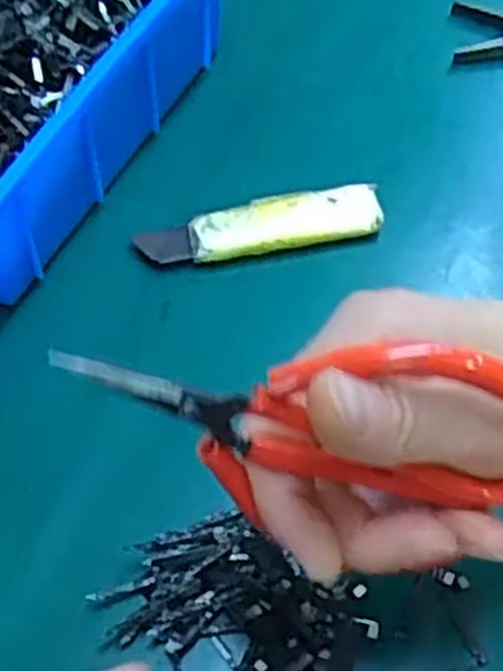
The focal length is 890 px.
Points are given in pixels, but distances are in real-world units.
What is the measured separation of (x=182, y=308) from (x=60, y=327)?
52 mm

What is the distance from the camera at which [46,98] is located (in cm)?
38.3

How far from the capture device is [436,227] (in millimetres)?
406

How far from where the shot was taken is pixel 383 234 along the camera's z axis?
1.312 ft

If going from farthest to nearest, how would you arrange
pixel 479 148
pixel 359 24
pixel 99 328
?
pixel 359 24
pixel 479 148
pixel 99 328

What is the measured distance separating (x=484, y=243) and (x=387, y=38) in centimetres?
13.6

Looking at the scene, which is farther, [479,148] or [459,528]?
[479,148]

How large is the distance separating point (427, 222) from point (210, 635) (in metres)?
0.21

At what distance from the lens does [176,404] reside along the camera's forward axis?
0.724 ft

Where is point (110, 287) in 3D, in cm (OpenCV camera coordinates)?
(-6.1, -2.0, 38.5)

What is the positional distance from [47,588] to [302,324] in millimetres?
156

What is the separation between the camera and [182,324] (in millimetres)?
384

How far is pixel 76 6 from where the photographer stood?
39.9cm

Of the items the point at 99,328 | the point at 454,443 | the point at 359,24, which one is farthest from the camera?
the point at 359,24

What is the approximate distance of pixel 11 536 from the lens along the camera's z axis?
0.33 m

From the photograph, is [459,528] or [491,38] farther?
[491,38]

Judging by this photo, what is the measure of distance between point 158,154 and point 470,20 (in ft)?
0.58

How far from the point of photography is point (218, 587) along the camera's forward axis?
304 millimetres

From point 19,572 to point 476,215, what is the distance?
24.9 centimetres

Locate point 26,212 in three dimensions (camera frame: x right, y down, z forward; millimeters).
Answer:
(-88, -47, 352)

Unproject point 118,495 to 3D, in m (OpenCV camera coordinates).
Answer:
(-0.050, 0.060, 0.327)

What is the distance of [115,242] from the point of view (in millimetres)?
394
